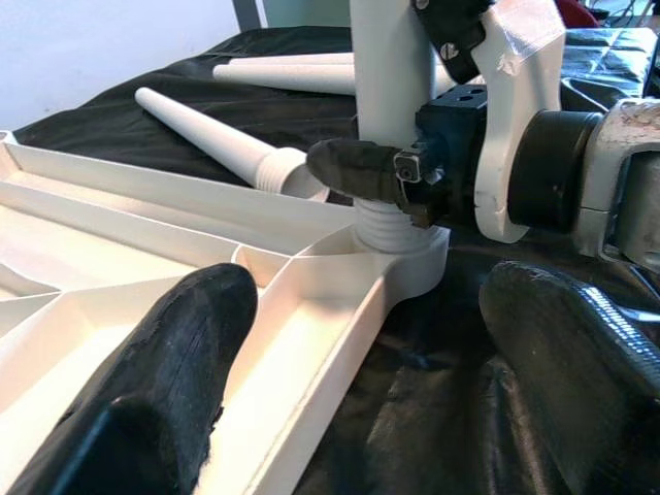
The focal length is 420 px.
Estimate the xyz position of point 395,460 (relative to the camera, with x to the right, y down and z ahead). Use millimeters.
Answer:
(24, 81, 159)

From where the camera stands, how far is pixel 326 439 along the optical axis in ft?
0.553

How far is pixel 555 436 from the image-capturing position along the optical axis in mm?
76

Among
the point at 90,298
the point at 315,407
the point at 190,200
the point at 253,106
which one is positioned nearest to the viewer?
the point at 315,407

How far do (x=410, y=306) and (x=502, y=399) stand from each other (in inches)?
2.51

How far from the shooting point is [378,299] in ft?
0.639

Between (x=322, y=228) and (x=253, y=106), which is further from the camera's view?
(x=253, y=106)

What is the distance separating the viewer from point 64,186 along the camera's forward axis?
343 mm

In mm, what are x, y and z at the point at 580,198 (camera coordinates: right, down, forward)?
(83, -16, 141)

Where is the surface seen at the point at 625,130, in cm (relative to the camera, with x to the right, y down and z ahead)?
(9.0, -3.6, 12.9)

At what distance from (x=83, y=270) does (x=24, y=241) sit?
7.4cm

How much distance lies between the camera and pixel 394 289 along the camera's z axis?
0.686ft

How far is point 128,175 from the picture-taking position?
0.300 metres

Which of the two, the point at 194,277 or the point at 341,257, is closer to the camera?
the point at 194,277

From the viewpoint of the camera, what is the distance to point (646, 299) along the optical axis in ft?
0.661

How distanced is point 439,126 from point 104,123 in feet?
1.505

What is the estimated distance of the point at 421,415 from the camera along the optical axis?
0.172m

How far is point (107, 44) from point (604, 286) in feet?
2.318

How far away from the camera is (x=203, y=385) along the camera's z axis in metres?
0.072

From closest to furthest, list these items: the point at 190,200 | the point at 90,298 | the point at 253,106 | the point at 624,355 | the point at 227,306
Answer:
the point at 624,355, the point at 227,306, the point at 90,298, the point at 190,200, the point at 253,106

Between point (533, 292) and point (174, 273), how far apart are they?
0.203 m

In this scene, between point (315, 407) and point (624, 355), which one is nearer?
point (624, 355)

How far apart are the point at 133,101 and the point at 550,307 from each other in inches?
22.33
